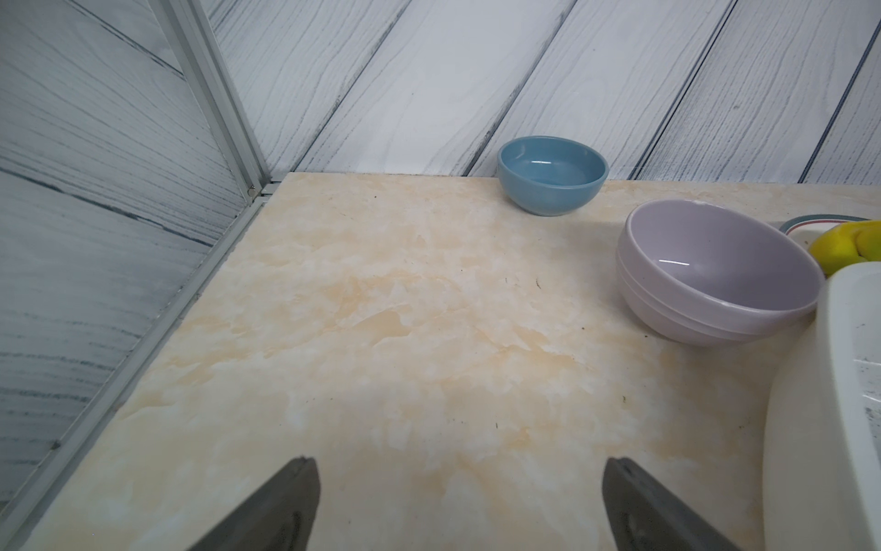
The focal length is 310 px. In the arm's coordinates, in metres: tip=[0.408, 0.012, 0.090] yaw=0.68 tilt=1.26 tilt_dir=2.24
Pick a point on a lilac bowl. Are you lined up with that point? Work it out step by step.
Lilac bowl: pixel (715, 277)
Where the gripper would land if it went straight down: (444, 523)
Error right in the image ≈ 0.214 m
Error up in the image ≈ 0.151 m
Image right, in the arm's axes = (cos(yaw), sin(yaw)) = (cos(0.68), sin(0.68)) = (0.778, 0.629)
Image up, in the arm's axes = (-sin(yaw), cos(yaw)) = (-0.629, 0.778)
Move = error right × image right + error up × image up = 0.214 × (0.778, 0.629) + 0.151 × (-0.629, 0.778) = (0.072, 0.252) m
Goal = tip + move = (0.408, 0.012) + (0.072, 0.252) = (0.480, 0.264) m
Length of the move = √(0.072² + 0.252²) = 0.262 m
Lined up (within 0.02 m)? 0.262 ≥ 0.02, so no
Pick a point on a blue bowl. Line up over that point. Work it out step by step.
Blue bowl: pixel (553, 174)
Where the gripper would land if it went straight down: (444, 523)
Error right in the image ≈ 0.129 m
Error up in the image ≈ 0.332 m
Image right, in the arm's axes = (cos(yaw), sin(yaw)) = (cos(0.68), sin(0.68)) = (0.778, 0.629)
Image up, in the arm's axes = (-sin(yaw), cos(yaw)) = (-0.629, 0.778)
Move = error right × image right + error up × image up = 0.129 × (0.778, 0.629) + 0.332 × (-0.629, 0.778) = (-0.108, 0.339) m
Goal = tip + move = (0.408, 0.012) + (-0.108, 0.339) = (0.300, 0.351) m
Length of the move = √((-0.108)² + 0.339²) = 0.356 m
Lined up already (within 0.02 m)? 0.356 ≥ 0.02, so no
